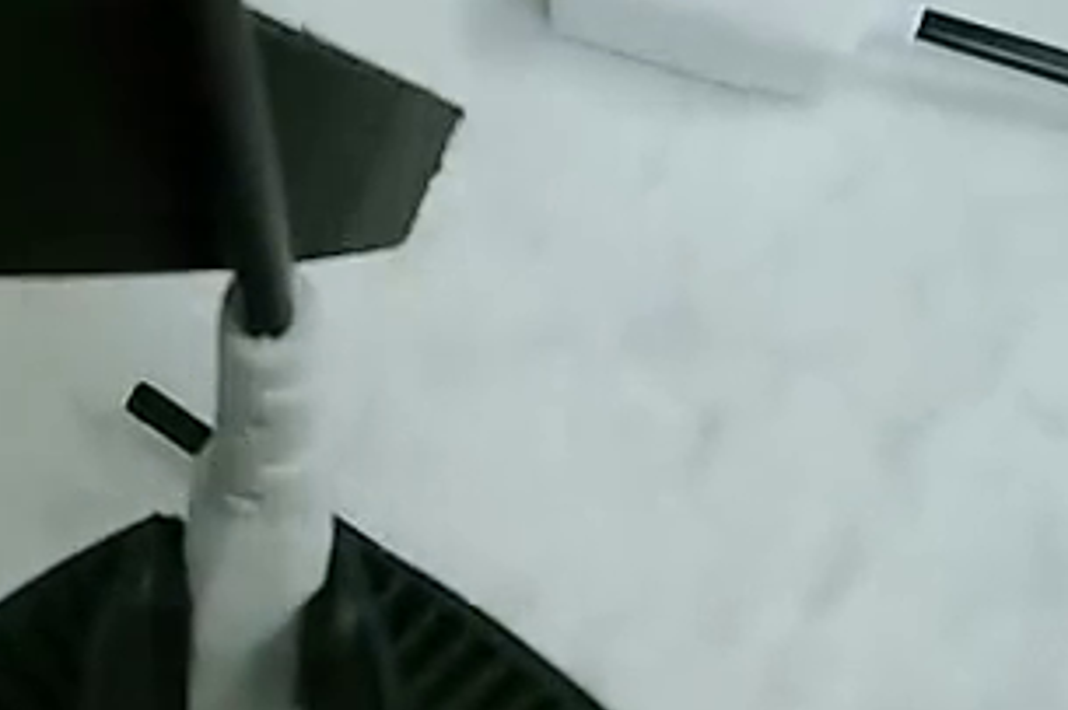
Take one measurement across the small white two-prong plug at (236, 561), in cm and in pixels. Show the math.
Physical size ≈ 1.1 cm
Edges: (186, 557), (322, 570)
Size in the image = √((322 - 186)² + (570 - 557)²) = 137 px
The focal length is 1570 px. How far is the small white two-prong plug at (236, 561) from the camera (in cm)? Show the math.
Distance from the camera = focal length × physical size / size in the image = 1570 × 1.1 / 137 = 12.6 cm
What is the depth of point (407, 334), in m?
0.257
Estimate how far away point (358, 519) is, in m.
0.244
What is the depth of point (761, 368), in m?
0.250
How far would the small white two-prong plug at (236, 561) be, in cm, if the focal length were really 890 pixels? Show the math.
Distance from the camera = focal length × physical size / size in the image = 890 × 1.1 / 137 = 7.1 cm
